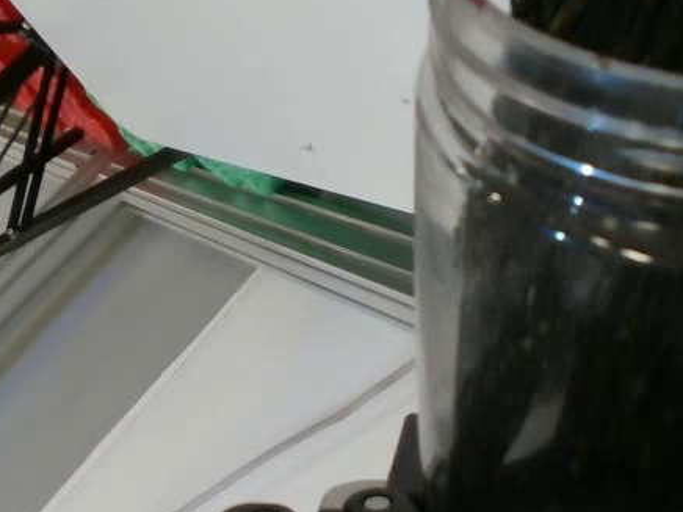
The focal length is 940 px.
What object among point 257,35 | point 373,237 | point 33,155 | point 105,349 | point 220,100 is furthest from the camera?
point 105,349

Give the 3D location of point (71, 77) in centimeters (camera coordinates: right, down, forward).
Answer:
(-27.3, -18.1, 99.0)

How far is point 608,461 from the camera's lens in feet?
0.392

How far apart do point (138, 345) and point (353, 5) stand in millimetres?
626

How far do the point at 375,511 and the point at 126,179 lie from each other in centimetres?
69.5

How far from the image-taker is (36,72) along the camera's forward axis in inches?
38.29

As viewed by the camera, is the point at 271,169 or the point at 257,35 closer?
the point at 257,35

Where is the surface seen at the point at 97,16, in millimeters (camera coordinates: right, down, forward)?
(-158, -156, 638)

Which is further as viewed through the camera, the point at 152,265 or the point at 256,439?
the point at 152,265

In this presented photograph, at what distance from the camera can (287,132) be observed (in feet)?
1.877

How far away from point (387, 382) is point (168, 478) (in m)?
0.216

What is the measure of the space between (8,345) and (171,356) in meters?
0.259

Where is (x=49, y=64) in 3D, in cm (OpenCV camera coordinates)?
(-27.3, -17.9, 91.8)

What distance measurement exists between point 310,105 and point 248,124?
0.318 ft

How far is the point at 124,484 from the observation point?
2.768 ft

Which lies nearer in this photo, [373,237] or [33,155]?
[373,237]

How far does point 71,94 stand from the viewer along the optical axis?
1.027 m

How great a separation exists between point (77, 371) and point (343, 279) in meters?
0.361

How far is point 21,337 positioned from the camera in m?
1.080

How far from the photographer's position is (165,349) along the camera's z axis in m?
0.937

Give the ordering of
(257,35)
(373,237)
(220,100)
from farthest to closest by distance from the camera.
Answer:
(373,237) → (220,100) → (257,35)

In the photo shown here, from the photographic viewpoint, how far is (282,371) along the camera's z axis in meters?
0.828

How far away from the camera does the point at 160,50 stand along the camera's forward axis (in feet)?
2.002
